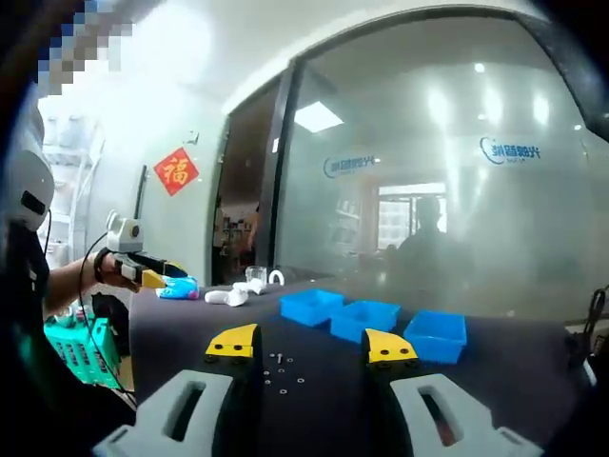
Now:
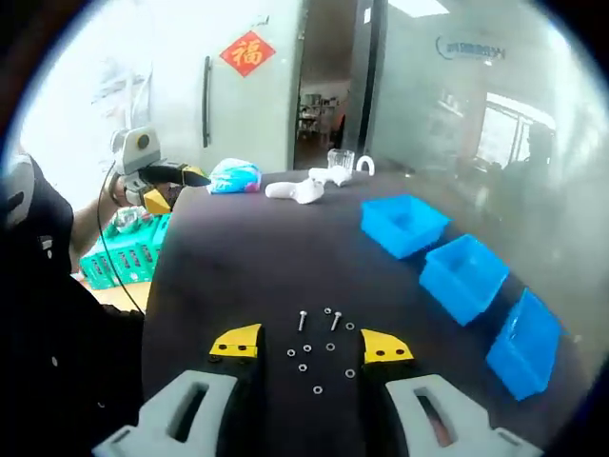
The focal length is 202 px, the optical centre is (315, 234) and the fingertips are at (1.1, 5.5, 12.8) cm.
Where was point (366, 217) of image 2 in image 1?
[284, 306]
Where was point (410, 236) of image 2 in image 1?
[319, 309]
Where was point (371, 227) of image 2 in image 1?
[288, 311]
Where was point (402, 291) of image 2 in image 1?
[321, 345]
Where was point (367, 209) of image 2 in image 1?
[284, 301]
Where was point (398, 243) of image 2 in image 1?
[310, 316]
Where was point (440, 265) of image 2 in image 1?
[345, 318]
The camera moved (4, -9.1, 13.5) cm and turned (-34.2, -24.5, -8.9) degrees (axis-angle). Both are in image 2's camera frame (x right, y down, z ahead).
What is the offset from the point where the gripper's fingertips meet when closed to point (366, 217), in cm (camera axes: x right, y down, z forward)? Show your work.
Same point in image 1: (284, 306)
Lens distortion: too large to triangulate
Depth ~ 36.7 cm
Right of the camera ~ 9.5 cm
Down from the camera ~ -3.2 cm
From the fingertips = (right, down, depth) - fingertips = (9.5, -3.2, 36.7) - (1.1, 5.5, 12.8) = (8.4, -8.7, 23.9) cm
Between the fingers? no
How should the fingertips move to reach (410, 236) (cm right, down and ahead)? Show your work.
Same point in image 1: (319, 309)
Lens distortion: too large to triangulate
Depth ~ 29.8 cm
Right of the camera ~ 15.2 cm
Down from the camera ~ 0.3 cm
From the fingertips = (right, down, depth) - fingertips = (15.2, 0.3, 29.8) - (1.1, 5.5, 12.8) = (14.1, -5.2, 17.0) cm
Between the fingers? no
